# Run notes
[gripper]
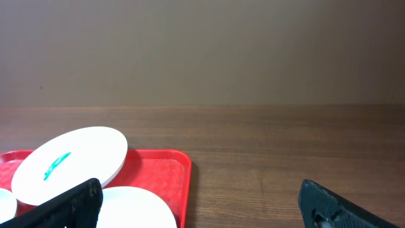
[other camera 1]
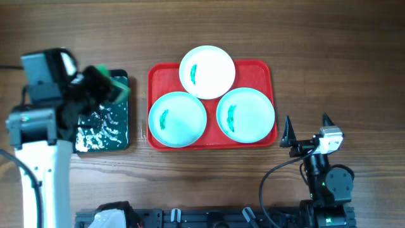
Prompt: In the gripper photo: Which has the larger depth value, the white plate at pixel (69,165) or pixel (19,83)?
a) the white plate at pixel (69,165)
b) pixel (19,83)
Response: b) pixel (19,83)

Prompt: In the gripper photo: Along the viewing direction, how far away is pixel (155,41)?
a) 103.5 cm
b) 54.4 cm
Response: b) 54.4 cm

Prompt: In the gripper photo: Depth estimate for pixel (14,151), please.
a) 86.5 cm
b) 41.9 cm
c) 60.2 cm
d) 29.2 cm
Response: b) 41.9 cm

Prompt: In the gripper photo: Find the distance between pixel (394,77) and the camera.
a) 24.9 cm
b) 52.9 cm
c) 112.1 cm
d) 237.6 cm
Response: b) 52.9 cm

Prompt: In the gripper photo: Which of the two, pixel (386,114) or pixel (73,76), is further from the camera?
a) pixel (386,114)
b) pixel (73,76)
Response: b) pixel (73,76)

